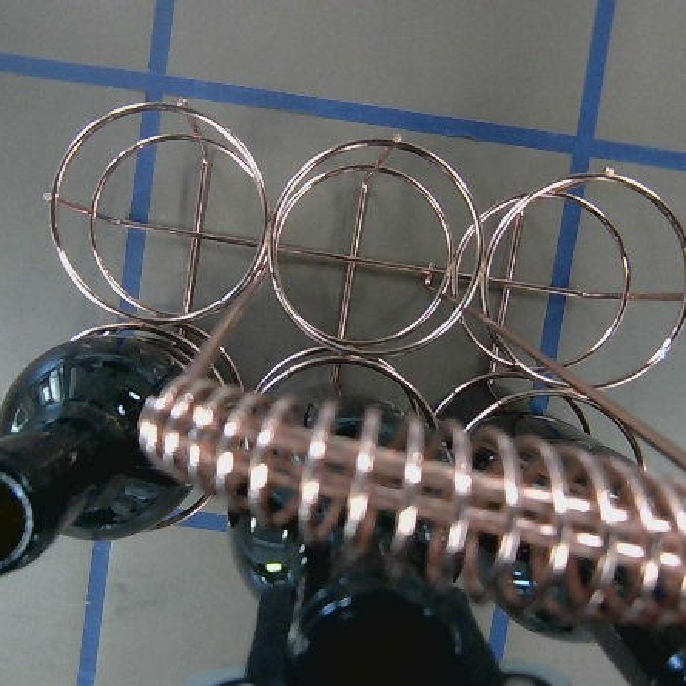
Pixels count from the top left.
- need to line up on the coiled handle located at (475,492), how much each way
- Slide 0.7 cm right and 5.3 cm up.
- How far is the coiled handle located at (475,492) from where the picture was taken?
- That's 7.9 cm.
